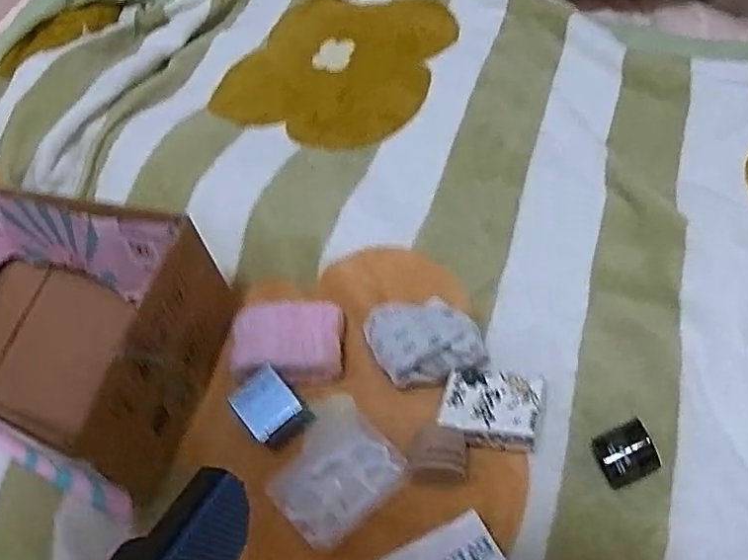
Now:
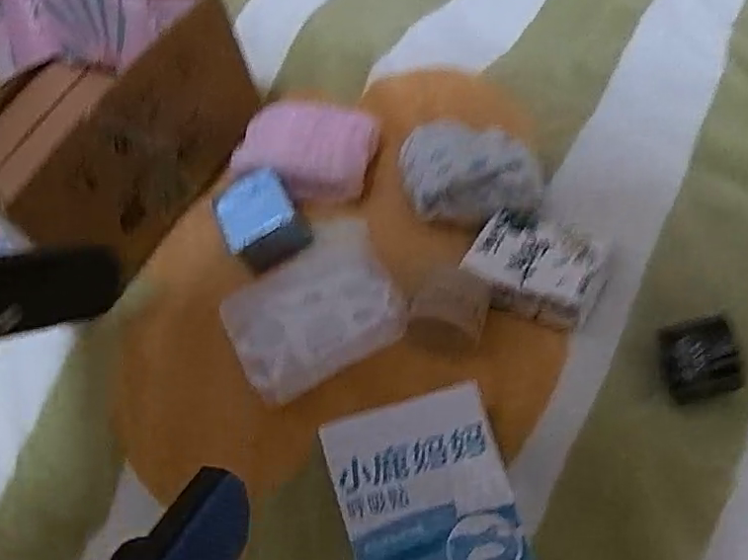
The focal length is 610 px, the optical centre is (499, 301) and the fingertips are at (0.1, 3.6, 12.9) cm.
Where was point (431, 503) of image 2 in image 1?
out of view
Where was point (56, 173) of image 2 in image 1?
[104, 407]
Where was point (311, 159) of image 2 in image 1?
[298, 351]
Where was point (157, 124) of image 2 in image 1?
[167, 345]
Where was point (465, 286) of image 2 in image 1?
[449, 439]
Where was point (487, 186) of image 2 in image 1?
[444, 354]
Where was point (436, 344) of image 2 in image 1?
[434, 482]
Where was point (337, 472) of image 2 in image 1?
out of view
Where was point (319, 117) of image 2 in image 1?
[294, 312]
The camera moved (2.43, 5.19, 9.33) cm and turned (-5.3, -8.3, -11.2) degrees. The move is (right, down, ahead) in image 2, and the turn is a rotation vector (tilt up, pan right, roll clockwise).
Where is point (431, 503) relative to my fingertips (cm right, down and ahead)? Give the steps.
In image 1: out of view, so can't triangulate
Depth ~ 21.7 cm
Right of the camera ~ -2.5 cm
Down from the camera ~ 7.5 cm
From the fingertips = (right, down, depth) - fingertips = (-2.5, 7.5, 21.7) - (0.1, 3.6, 12.9) = (-2.6, 3.9, 8.8) cm
Would the fingertips close on that exact spot? no
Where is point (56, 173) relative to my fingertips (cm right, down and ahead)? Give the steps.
In image 1: (104, 407)
Lens distortion: too large to triangulate
Depth ~ 22.6 cm
Right of the camera ~ -20.8 cm
Down from the camera ~ -6.0 cm
From the fingertips = (right, down, depth) - fingertips = (-20.8, -6.0, 22.6) - (0.1, 3.6, 12.9) = (-20.9, -9.6, 9.7) cm
Would the fingertips close on that exact spot? no
